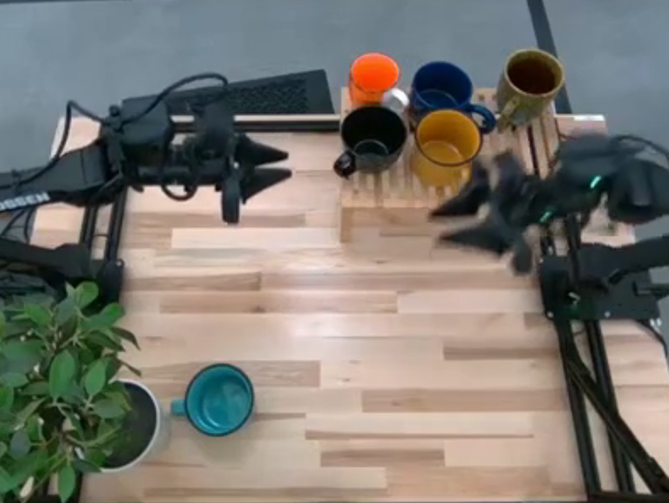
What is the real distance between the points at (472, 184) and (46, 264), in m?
0.662
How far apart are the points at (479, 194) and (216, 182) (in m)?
0.354
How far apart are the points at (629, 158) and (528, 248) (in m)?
0.147
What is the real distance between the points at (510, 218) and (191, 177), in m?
0.414
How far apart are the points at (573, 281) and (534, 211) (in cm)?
32.0
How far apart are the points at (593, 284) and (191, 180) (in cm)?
67.5
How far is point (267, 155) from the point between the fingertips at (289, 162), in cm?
3.5
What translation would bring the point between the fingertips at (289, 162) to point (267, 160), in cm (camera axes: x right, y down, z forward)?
-3.3, -0.4, 1.5
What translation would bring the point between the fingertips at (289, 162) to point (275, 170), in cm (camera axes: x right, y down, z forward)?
-1.7, 1.4, -3.0
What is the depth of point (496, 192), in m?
0.705
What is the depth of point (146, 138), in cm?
63.1
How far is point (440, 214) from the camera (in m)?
0.722
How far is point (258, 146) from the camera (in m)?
0.767
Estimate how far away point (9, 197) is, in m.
0.663
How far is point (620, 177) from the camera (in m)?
0.648
